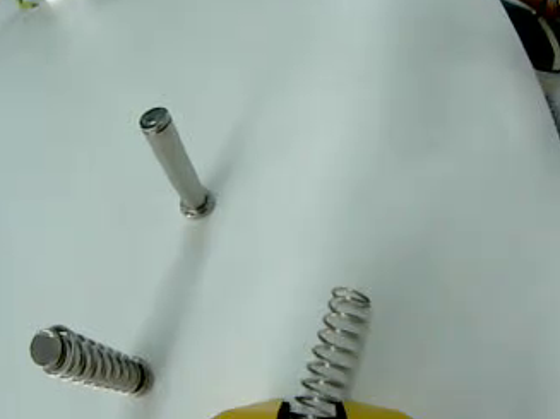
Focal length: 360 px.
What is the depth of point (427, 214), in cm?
15.8
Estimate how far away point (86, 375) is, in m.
0.092
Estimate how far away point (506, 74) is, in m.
0.206
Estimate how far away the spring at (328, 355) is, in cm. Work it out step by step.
True size ≈ 1.8 cm
Edge pixels: (312, 350), (356, 366)
Apparent size = √((356 − 312)² + (366 − 350)²) = 47 px
Depth = focal length × true size / apparent size = 360 × 1.8 / 47 = 13.8 cm
